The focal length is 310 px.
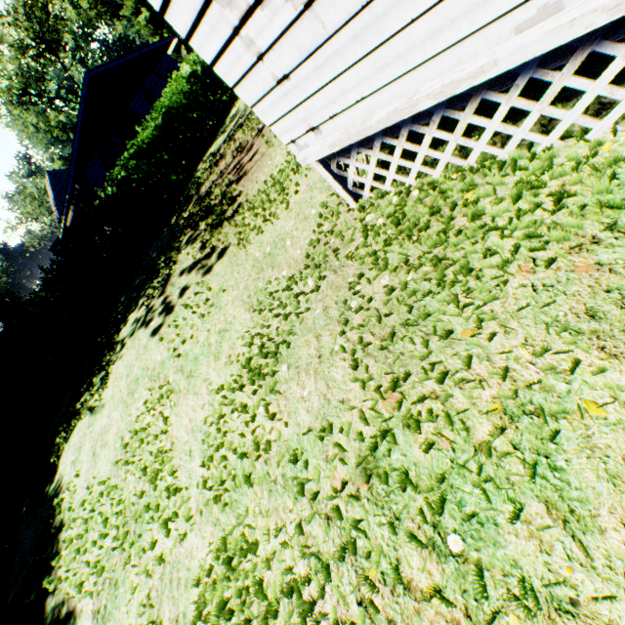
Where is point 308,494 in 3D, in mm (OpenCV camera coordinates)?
(-33, 1378, 2365)

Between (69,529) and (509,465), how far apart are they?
667 cm

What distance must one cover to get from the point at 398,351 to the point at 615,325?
1.24 metres

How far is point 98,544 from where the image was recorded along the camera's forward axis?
4.21m

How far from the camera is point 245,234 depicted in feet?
19.7

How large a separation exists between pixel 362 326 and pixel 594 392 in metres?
1.60

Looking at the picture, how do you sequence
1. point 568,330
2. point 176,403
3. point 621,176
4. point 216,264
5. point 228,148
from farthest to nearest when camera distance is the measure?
point 228,148, point 216,264, point 176,403, point 621,176, point 568,330

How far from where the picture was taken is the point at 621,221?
1860 mm

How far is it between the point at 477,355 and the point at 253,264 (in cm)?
404

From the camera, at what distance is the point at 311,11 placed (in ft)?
6.93

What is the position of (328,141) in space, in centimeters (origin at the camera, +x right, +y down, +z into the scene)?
(16, -166, 302)

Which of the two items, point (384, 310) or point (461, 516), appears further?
point (384, 310)

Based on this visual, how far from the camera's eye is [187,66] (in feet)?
47.7

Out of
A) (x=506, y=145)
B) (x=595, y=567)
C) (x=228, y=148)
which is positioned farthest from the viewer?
(x=228, y=148)

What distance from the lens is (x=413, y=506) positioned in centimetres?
181

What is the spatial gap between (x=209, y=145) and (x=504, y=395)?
51.2ft

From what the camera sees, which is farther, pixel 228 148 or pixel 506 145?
pixel 228 148

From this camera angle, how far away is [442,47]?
201 cm

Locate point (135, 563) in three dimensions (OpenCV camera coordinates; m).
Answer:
(-2.10, 2.98, 3.70)

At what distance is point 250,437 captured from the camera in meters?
3.24

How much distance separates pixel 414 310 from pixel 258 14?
2.48 meters

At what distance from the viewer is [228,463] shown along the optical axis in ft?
11.1

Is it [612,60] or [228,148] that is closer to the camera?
[612,60]
